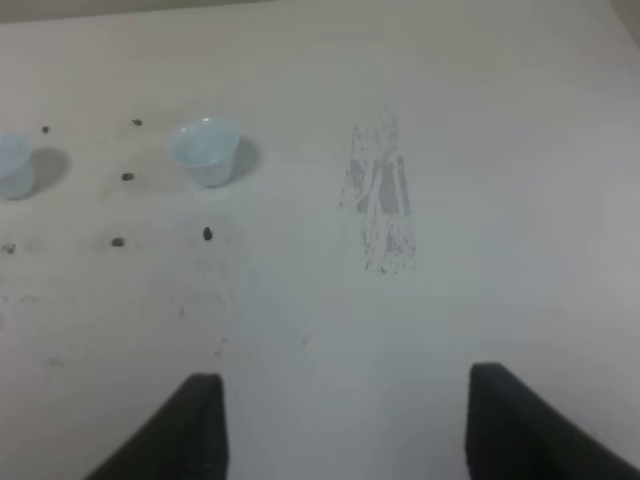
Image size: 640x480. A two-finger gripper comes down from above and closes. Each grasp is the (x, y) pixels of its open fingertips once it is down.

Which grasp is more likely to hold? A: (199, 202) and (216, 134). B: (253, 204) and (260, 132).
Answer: A

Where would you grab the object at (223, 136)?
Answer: [[164, 178], [257, 154]]

